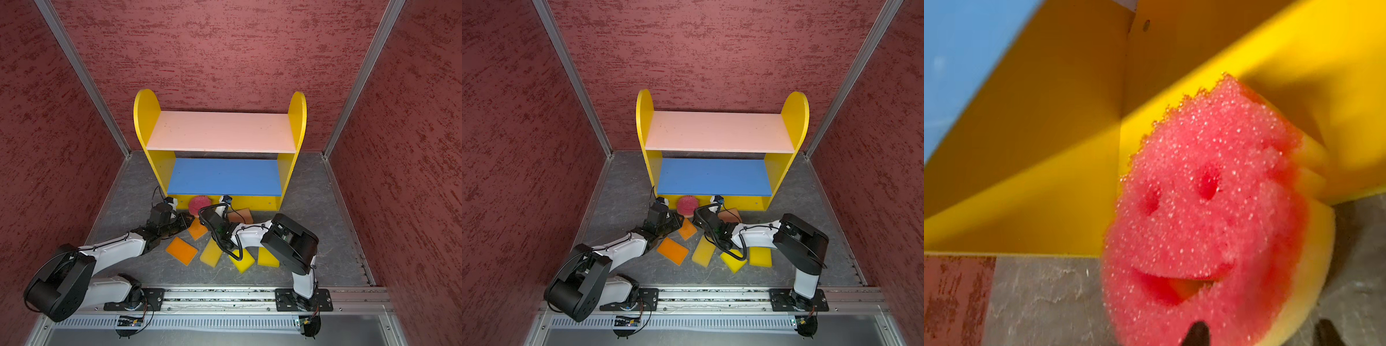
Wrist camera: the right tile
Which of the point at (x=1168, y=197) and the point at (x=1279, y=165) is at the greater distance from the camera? In this photo, of the point at (x=1168, y=197) and the point at (x=1279, y=165), the more distant one is the point at (x=1168, y=197).
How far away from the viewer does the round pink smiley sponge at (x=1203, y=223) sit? The depth at the round pink smiley sponge at (x=1203, y=223) is 13.7 centimetres.
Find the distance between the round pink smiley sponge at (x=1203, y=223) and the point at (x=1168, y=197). Measured in 3D, the distance from the round pink smiley sponge at (x=1203, y=223) to the point at (x=1168, y=197) is 2.5 centimetres.
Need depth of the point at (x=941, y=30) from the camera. From the look of it, the point at (x=941, y=30) is 6.9 centimetres from the camera.
